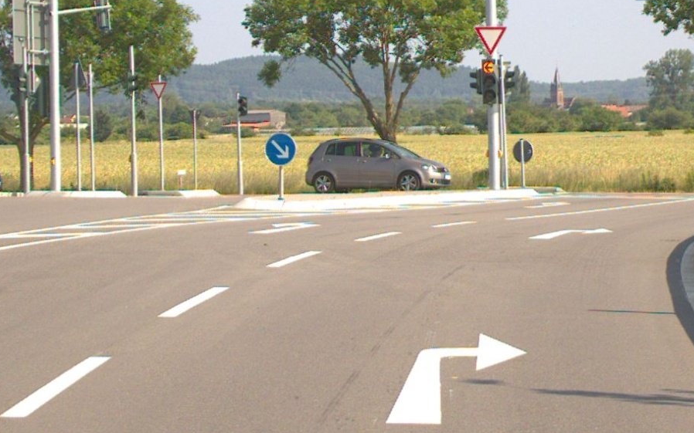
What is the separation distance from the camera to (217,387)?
46.0 feet

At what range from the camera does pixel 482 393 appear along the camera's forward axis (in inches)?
545

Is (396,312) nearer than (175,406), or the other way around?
(175,406)

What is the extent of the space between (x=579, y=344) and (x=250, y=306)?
3.71 meters

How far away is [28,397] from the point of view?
44.4 feet

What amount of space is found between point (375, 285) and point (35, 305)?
3375mm

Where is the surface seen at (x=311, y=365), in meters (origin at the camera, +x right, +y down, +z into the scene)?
(-0.20, 0.85, 15.20)

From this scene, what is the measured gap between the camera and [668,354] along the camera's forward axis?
16.1 m

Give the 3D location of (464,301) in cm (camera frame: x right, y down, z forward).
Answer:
(90, 64, 2019)

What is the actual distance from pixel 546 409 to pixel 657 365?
2.42 meters

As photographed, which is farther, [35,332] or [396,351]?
[35,332]

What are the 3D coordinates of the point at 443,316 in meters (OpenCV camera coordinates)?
(0.69, 0.71, 18.91)

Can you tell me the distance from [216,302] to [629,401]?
22.7 ft

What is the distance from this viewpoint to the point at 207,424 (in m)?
12.5

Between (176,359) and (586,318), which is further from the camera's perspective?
(586,318)

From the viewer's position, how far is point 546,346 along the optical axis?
16515mm

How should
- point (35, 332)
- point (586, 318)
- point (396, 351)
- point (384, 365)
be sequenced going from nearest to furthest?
point (384, 365)
point (396, 351)
point (35, 332)
point (586, 318)

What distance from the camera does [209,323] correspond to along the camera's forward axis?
18143 millimetres

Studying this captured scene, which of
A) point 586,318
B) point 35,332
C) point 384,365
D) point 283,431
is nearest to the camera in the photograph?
point 283,431

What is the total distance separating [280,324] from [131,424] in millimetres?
5725

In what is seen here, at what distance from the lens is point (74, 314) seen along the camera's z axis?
61.6ft

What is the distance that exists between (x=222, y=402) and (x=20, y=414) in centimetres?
105

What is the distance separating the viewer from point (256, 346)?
643 inches
